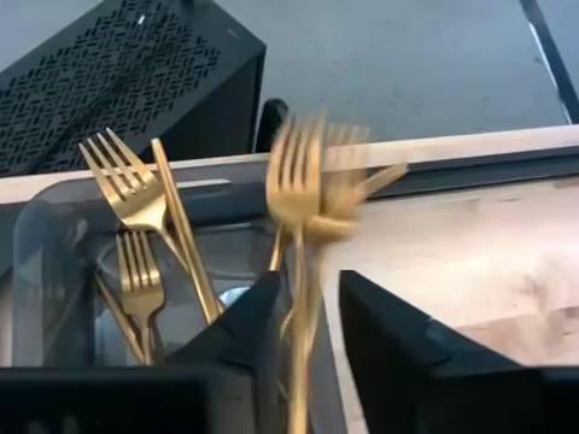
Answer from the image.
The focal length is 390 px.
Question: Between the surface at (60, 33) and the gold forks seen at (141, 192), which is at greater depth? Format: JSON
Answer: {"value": "surface at (60, 33)"}

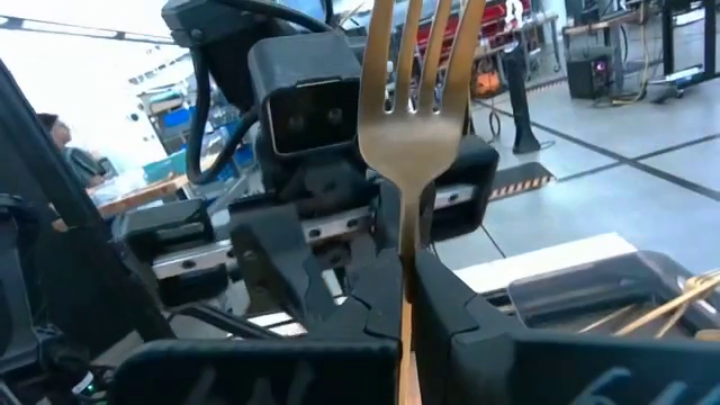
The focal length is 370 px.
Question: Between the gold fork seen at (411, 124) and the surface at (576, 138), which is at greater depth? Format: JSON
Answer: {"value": "surface at (576, 138)"}

